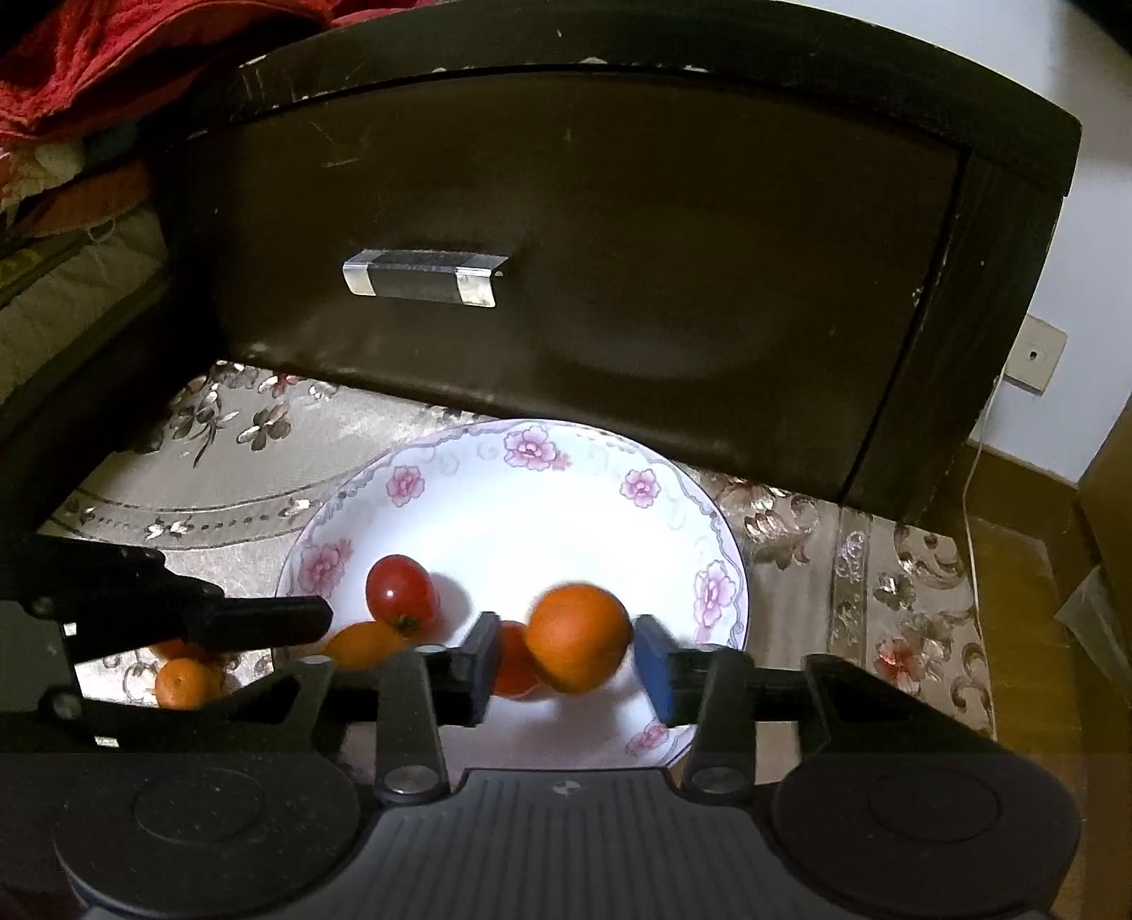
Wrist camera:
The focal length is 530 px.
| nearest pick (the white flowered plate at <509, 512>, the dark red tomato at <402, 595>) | The dark red tomato. |
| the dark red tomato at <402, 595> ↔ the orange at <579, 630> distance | 0.09 meters. |
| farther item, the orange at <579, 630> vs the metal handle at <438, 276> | The metal handle. |
